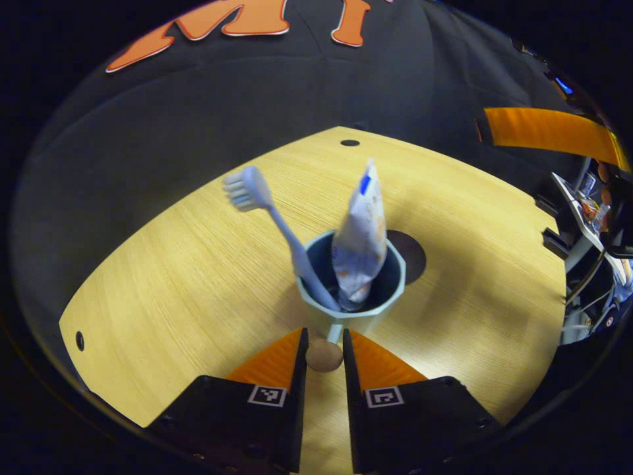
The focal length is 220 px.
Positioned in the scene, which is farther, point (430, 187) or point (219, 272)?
point (430, 187)

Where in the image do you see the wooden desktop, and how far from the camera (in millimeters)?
(181, 290), 248 millimeters

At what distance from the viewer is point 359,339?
12.0 cm

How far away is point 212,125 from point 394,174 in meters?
0.393

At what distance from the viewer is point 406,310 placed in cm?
21.1

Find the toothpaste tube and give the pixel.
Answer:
[361, 241]

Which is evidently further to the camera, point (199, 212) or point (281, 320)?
point (199, 212)

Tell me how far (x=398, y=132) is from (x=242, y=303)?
1.004m

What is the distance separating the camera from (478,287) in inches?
8.42

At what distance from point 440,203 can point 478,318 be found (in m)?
0.246

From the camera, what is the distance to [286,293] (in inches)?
9.70

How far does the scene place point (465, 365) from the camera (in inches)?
5.92

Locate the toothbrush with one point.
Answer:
(277, 221)

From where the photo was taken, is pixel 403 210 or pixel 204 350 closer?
pixel 204 350

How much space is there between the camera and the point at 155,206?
32.3cm

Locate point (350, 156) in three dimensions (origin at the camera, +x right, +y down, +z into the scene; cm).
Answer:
(8.0, -22.3, 46.7)

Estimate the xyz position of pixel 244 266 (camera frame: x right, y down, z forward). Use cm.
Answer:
(-10.1, 4.5, 27.7)

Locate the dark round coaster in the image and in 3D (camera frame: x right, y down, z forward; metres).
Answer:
(409, 254), at (0.127, 0.026, 0.265)

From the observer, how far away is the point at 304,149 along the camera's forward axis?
49.9cm

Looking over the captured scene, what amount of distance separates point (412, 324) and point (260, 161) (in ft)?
1.573

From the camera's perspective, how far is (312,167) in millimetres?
444

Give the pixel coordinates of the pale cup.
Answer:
(357, 314)
